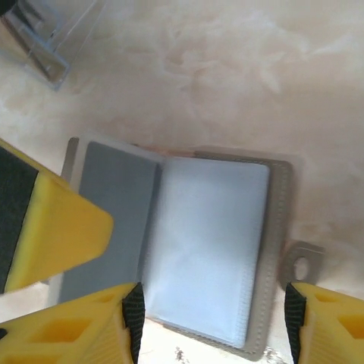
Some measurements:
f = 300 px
* **jaw tip to the open holder @ 212,243 distance:** 0.069 m.
